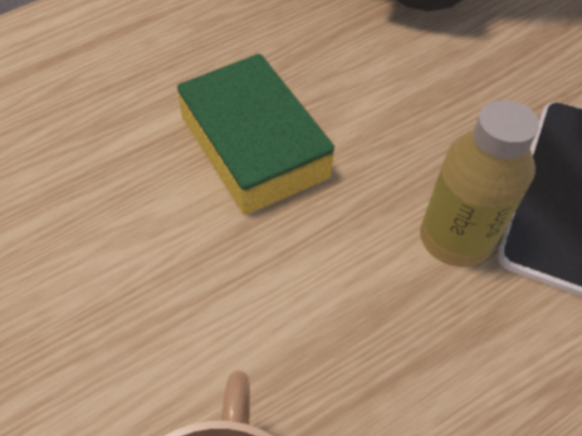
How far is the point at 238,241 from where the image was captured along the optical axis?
1.410ft

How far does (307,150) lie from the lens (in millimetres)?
432

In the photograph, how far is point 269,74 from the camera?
47.3 centimetres

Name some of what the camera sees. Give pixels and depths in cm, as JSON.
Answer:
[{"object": "bottle", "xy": [480, 185], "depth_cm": 36.0}, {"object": "phone", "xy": [581, 204], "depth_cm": 44.6}, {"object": "sponge", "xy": [255, 132], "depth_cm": 44.0}]

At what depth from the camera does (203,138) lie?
0.456m

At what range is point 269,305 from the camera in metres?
0.403

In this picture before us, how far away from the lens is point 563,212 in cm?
44.1

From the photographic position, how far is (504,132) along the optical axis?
34.2 centimetres
